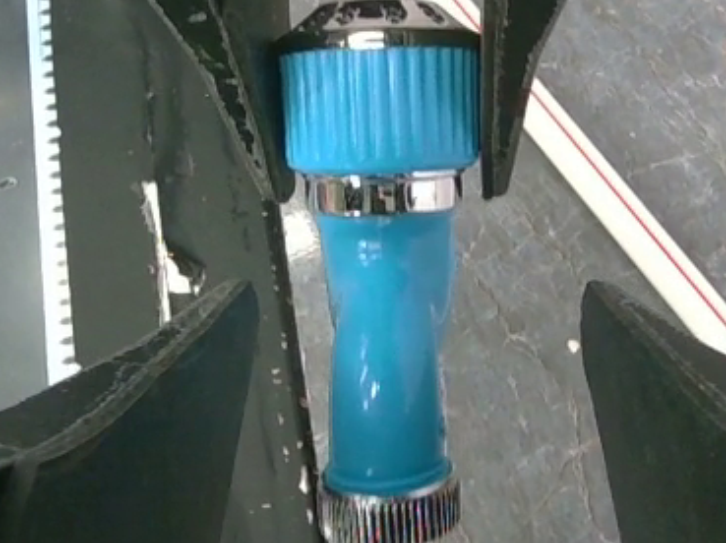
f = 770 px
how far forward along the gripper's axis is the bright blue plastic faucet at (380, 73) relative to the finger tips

Approximately 1.6 centimeters.

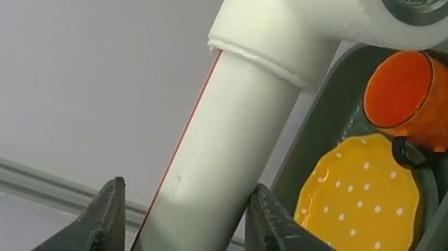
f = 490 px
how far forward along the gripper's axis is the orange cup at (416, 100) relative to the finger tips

Approximately 24.5 centimeters.

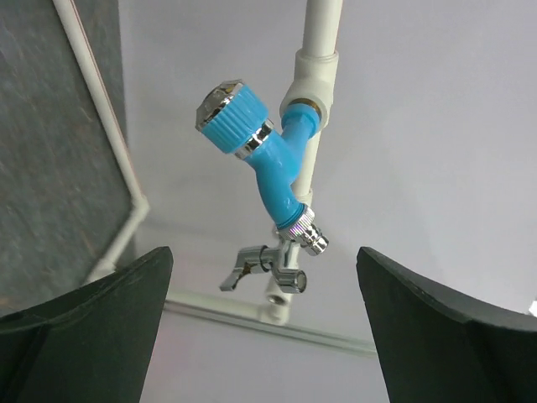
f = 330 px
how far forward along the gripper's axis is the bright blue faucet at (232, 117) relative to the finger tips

Approximately 6.5 centimeters.

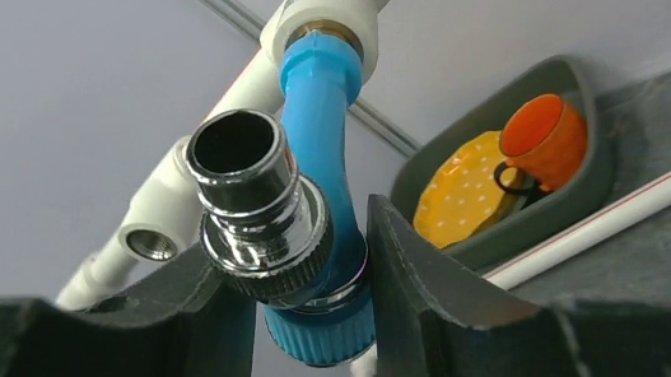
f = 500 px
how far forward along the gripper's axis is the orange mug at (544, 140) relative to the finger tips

Approximately 25.4 centimeters.

